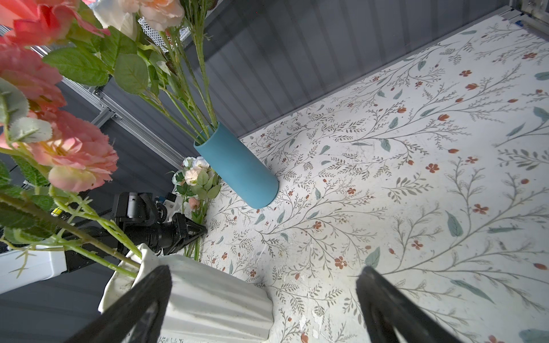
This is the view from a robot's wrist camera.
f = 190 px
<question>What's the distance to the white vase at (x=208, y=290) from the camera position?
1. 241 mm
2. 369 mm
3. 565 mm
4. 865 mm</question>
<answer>1</answer>
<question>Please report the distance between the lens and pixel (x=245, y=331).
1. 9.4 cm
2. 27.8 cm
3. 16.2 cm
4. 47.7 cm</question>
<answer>2</answer>
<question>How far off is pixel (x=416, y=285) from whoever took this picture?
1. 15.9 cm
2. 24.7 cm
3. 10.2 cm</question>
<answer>2</answer>
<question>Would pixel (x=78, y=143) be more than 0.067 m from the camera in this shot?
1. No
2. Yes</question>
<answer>2</answer>
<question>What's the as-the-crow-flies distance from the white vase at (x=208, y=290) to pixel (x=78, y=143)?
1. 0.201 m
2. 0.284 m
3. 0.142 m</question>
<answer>1</answer>
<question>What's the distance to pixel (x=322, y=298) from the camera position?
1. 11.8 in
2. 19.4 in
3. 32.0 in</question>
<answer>1</answer>
